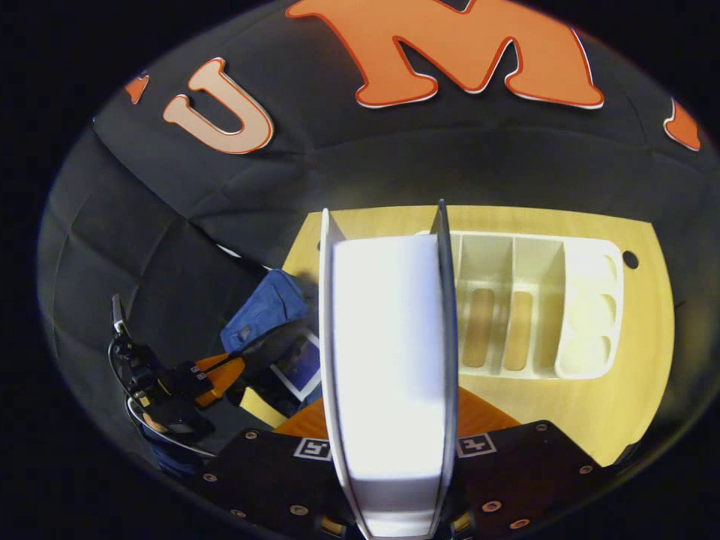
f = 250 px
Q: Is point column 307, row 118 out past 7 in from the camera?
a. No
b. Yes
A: b
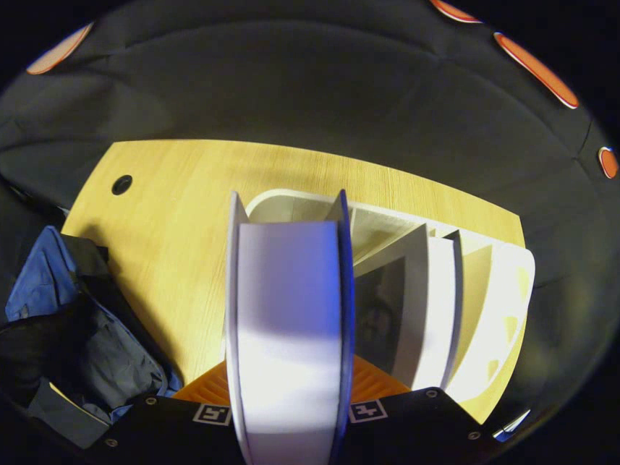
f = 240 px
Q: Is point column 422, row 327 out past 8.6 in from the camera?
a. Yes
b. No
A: b
